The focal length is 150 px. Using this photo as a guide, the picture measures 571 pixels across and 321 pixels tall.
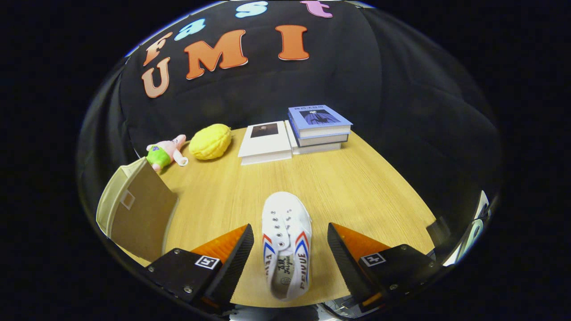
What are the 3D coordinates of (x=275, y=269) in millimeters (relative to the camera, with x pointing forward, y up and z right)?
(149, -158, -19)

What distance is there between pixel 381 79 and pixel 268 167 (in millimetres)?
851

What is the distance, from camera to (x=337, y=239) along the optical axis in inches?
4.21

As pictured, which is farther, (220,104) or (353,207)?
(220,104)

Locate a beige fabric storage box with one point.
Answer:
(135, 210)

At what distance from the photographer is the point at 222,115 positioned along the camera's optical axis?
68.6 centimetres

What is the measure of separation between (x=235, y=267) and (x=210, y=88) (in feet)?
2.73

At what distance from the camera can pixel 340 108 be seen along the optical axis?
0.72 m

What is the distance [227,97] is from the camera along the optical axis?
63.0 centimetres

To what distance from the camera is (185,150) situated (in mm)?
572

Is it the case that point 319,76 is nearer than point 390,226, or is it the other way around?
point 390,226

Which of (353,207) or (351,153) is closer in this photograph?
(353,207)

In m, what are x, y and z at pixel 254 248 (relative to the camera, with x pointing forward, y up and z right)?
(0.214, -0.167, -0.061)

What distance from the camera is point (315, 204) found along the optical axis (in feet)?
0.94

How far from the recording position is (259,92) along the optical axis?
637mm

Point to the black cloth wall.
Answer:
[267,94]

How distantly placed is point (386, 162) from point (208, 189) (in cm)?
50.9

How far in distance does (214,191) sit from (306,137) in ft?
0.98

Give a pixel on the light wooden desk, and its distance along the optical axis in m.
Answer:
(357, 191), 0.295 m

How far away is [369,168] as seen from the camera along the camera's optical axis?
350mm

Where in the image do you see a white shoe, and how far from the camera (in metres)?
(286, 243), 0.178 metres
